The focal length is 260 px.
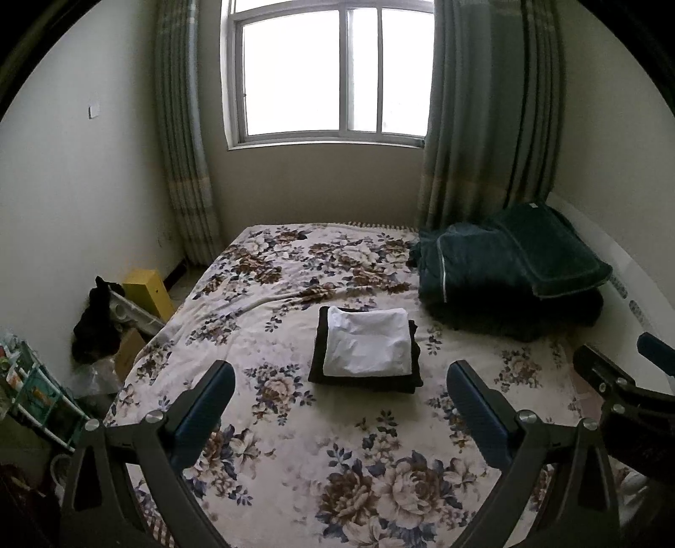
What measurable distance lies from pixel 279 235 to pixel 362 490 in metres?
1.395

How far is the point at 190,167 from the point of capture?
1571 mm

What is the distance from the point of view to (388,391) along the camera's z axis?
749 mm

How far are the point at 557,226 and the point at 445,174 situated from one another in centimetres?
79.1

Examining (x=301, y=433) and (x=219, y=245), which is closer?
(x=301, y=433)

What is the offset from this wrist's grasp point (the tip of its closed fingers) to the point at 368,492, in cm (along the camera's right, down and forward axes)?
(7.7, 49.1, 37.3)

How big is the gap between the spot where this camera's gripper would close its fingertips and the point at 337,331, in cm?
60.9

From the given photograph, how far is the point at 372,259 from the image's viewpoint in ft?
4.309

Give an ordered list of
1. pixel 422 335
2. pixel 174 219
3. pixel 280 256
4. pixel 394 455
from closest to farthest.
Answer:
1. pixel 394 455
2. pixel 422 335
3. pixel 280 256
4. pixel 174 219

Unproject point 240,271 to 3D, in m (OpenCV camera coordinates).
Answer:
(-0.498, -0.081, 1.262)

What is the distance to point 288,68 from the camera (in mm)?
1325

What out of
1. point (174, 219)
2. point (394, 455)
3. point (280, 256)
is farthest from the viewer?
point (174, 219)

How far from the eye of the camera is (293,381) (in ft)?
2.564

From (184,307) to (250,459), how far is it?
30.29 inches

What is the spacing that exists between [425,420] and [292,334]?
21.98 inches

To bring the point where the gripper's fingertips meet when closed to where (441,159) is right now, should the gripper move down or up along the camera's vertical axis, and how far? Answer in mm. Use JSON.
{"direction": "up", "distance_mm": 809}

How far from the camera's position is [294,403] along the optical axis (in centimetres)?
71.9

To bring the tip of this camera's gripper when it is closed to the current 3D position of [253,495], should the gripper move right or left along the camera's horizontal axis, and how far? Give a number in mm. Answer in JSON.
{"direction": "left", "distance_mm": 216}

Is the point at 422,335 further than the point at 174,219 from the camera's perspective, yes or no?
No

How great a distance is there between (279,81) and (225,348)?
179.6 centimetres

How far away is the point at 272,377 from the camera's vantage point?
2.582ft

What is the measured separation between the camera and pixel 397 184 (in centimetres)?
160.3

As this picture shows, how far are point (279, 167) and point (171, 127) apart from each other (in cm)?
93.5

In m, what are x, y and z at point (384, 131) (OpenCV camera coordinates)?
(0.323, -1.079, 1.546)

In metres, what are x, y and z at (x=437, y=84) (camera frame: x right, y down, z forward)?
(0.571, -1.164, 1.068)

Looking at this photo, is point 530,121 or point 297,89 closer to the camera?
point 530,121

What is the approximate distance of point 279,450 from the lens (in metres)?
0.593
